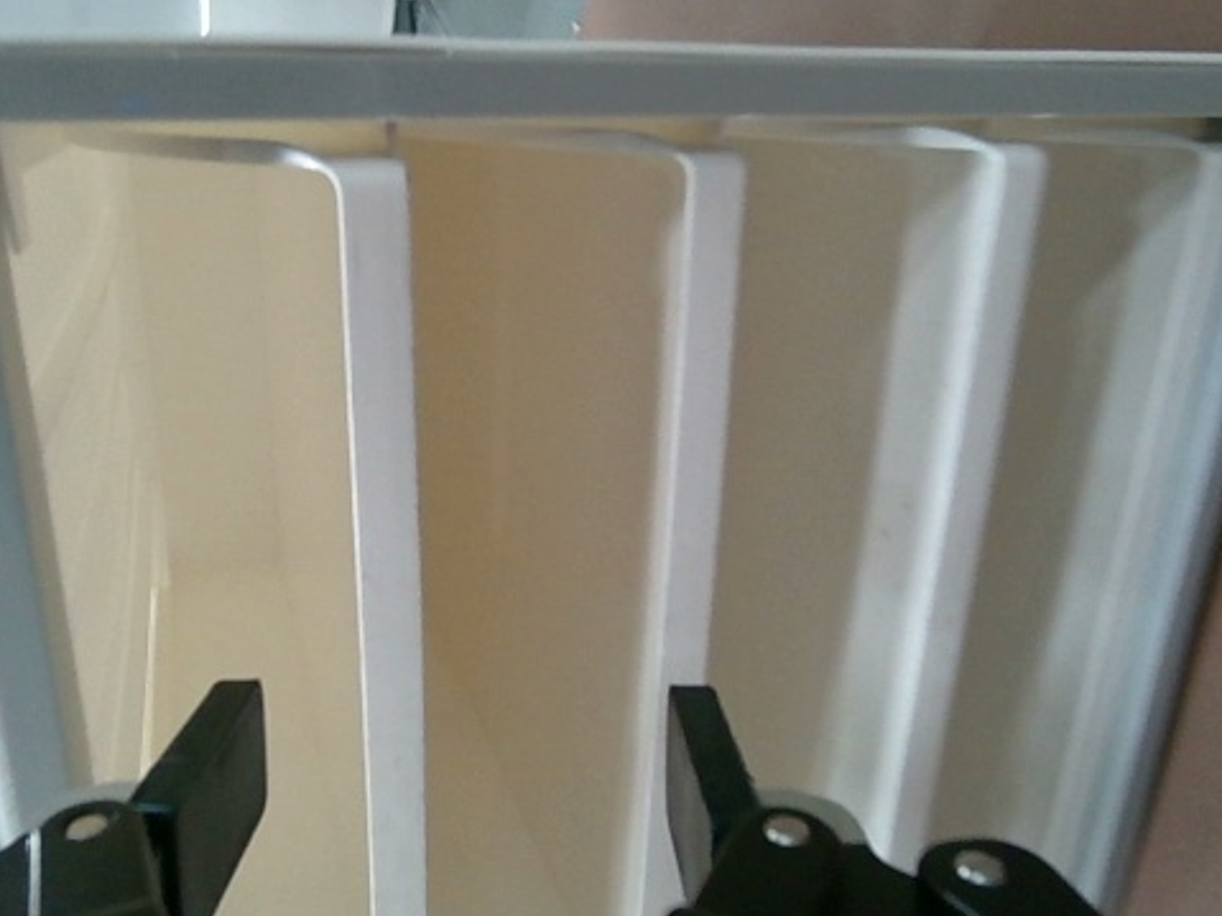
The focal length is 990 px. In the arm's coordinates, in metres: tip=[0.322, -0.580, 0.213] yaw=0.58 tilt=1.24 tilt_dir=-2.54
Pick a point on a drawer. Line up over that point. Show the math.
Drawer: pixel (378, 608)
Where the gripper would land: right of the picture
Offset right in the picture: about -0.034 m
Offset up in the picture: about 0.016 m
Picture right, in the arm's axes = (cos(yaw), sin(yaw)) = (cos(0.58), sin(0.58)) = (0.836, 0.548)
Picture up, in the arm's axes = (-sin(yaw), cos(yaw)) = (-0.548, 0.836)
Move = offset right * picture right + offset up * picture up = -0.034 * (0.836, 0.548) + 0.016 * (-0.548, 0.836) = (-0.037, -0.005) m
Target = tip + move = (0.322, -0.580) + (-0.037, -0.005) = (0.285, -0.585) m
Distance to move = sqrt((-0.037)^2 + (-0.005)^2) = 0.037 m
Lined up to begin with (within 0.02 m)? 0.037 >= 0.02, so no
